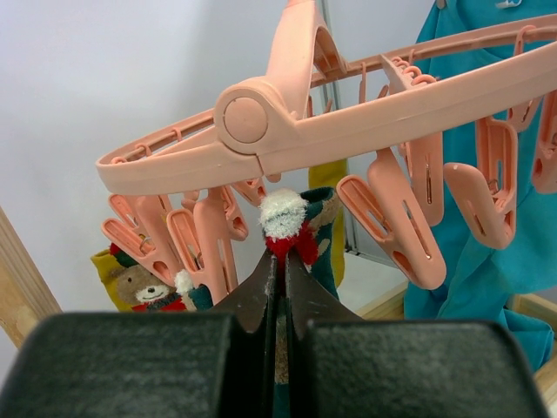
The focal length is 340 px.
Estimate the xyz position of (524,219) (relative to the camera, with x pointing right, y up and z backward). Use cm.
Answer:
(22.5, -0.8, -31.5)

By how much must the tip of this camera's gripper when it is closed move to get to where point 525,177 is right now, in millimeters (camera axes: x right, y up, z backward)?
(220, 49, -156)

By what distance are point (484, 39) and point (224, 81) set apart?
390 mm

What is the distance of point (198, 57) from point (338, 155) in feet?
1.57

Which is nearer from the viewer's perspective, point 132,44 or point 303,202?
point 303,202

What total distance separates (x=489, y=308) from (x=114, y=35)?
1.964 ft

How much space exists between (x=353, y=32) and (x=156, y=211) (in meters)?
0.60

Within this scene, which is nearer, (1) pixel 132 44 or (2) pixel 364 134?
(2) pixel 364 134

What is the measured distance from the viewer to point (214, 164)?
13.1 centimetres

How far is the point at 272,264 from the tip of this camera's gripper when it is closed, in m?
0.03

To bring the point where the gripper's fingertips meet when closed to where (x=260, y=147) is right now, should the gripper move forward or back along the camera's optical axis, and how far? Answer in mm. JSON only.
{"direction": "back", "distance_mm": 28}

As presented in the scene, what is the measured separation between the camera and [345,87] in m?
0.70

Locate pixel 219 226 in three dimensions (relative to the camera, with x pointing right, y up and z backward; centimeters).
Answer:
(-3.0, -0.8, -16.2)

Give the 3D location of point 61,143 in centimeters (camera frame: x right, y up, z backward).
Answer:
(-28.0, 8.5, -42.6)

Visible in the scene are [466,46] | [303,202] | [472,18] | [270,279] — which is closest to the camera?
[270,279]

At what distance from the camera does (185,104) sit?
20.57 inches

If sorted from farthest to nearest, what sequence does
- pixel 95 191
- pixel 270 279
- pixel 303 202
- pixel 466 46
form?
pixel 95 191 → pixel 466 46 → pixel 303 202 → pixel 270 279

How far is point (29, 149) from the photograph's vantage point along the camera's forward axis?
406 millimetres

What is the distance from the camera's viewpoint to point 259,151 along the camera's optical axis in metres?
0.12

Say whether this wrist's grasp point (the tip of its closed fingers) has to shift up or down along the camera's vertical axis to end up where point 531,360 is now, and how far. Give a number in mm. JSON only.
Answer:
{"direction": "down", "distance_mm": 168}

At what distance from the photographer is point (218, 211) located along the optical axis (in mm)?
159

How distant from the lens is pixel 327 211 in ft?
0.47

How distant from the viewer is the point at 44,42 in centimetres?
39.9

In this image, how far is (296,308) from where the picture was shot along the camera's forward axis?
83 millimetres

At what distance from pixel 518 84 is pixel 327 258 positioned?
0.10 metres

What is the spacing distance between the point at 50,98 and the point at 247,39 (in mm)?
312

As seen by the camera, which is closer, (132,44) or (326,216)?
(326,216)
